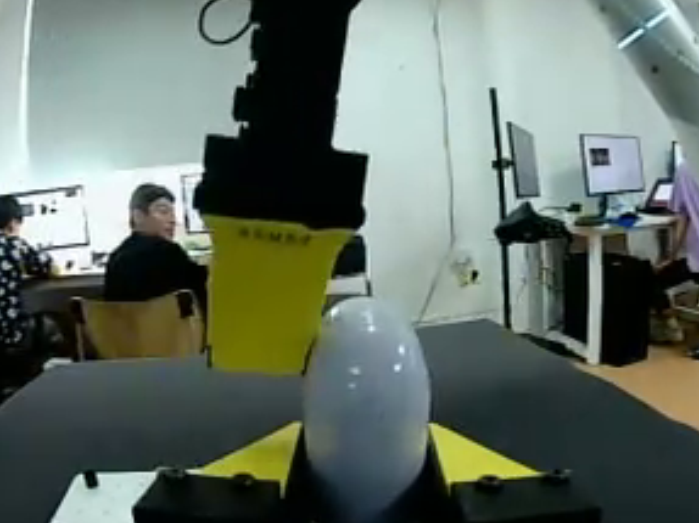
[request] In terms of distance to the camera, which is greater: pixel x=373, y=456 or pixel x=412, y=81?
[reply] pixel x=412, y=81
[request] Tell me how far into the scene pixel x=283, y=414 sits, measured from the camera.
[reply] around 48.5cm
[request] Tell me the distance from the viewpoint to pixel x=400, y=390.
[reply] around 9.6cm
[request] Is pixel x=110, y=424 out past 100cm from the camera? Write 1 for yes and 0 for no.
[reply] 0
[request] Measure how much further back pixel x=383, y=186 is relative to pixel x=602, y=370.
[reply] around 71.0cm
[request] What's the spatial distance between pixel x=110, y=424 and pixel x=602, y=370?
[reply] around 236.5cm
